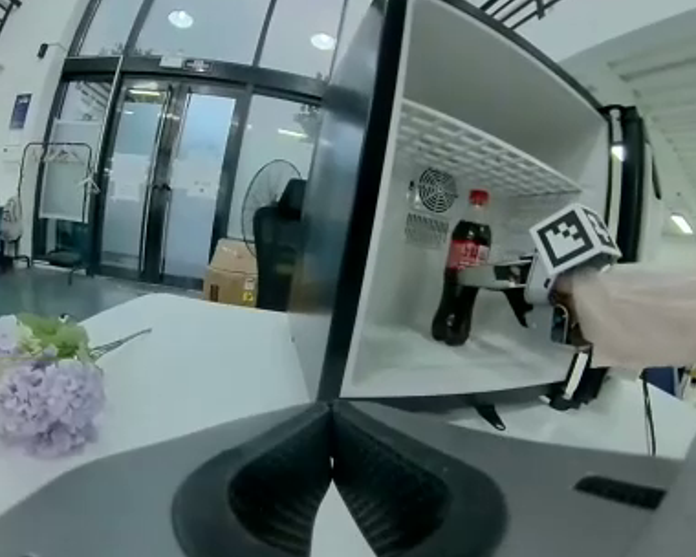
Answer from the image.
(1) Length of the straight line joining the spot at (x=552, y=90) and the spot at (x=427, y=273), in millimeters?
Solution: Roughly 356 mm
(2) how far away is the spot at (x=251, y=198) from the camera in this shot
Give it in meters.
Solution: Roughly 3.018 m
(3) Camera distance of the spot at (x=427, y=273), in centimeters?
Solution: Roughly 50.2 cm
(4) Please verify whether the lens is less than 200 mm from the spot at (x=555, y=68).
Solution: No
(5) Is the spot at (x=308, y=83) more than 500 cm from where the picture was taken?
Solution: No
